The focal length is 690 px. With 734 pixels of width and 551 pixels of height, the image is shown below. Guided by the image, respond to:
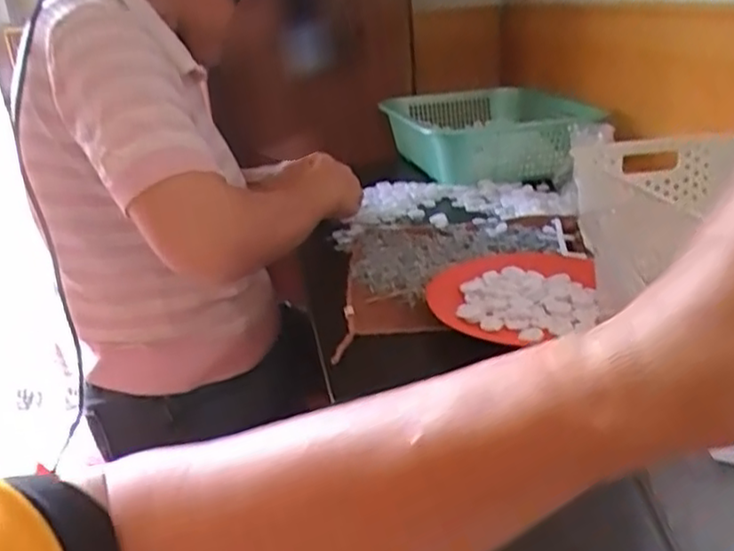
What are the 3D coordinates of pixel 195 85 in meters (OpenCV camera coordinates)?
(-0.217, -0.240, 0.875)

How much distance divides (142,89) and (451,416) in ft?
1.857

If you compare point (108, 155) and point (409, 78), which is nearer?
point (108, 155)

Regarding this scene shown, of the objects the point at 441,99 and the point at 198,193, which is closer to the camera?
the point at 198,193

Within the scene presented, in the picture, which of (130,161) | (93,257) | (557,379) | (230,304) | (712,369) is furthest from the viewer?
(230,304)

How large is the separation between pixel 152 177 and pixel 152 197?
26 mm

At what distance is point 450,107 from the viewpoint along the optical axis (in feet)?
4.743

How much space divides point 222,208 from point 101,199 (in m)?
0.125

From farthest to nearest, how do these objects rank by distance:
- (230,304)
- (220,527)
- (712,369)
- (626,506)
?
1. (230,304)
2. (626,506)
3. (220,527)
4. (712,369)

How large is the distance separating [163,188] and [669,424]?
54.6 centimetres

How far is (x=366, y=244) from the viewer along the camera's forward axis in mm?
858

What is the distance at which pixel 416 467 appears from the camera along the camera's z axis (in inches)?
8.76

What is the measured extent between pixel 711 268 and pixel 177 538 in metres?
0.200

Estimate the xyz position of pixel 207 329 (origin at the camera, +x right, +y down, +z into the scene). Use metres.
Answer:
(-0.200, 0.067, 0.869)

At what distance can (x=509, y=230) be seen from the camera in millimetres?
877

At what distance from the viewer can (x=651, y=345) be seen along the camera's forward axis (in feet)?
0.632

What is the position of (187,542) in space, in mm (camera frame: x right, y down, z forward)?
(-65, 97, 251)

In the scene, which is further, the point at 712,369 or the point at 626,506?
the point at 626,506

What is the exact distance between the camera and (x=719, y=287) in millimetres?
186

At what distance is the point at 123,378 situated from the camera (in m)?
0.891

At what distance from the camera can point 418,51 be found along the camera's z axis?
1.467 metres

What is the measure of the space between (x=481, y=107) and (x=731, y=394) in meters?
1.341

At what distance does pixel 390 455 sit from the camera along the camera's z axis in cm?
22.9
